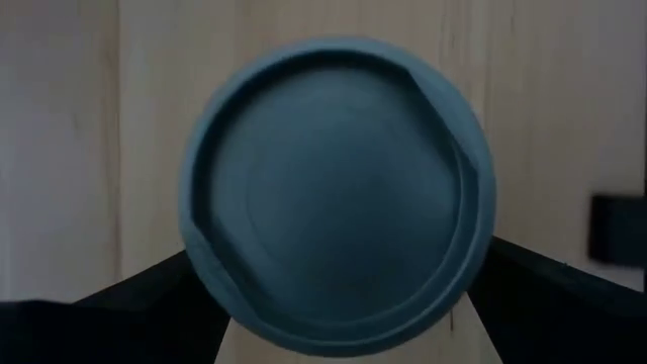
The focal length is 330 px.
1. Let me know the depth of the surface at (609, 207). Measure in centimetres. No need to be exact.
12 cm.
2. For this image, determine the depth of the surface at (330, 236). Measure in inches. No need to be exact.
3 in.
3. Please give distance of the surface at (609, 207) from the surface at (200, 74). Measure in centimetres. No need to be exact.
16 cm.
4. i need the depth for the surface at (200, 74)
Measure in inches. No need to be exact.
5 in.
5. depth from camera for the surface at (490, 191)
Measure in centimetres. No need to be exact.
6 cm.
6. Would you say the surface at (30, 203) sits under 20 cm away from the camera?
Yep.
